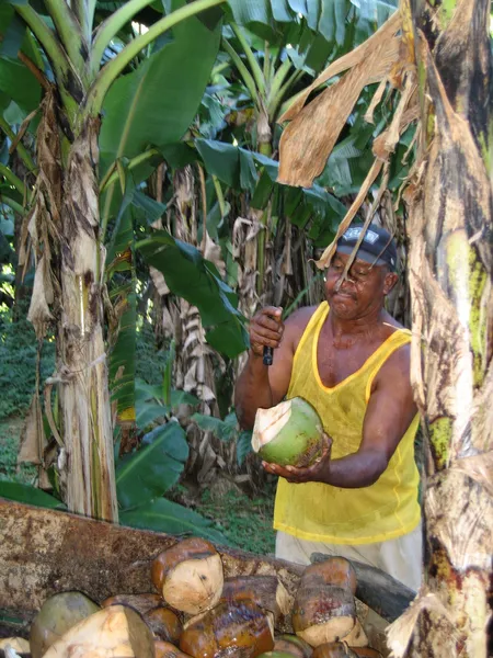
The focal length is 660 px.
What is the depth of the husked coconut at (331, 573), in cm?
152.3
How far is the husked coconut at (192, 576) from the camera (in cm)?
148.8
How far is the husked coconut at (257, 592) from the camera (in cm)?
155.1
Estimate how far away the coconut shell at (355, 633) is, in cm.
150.0
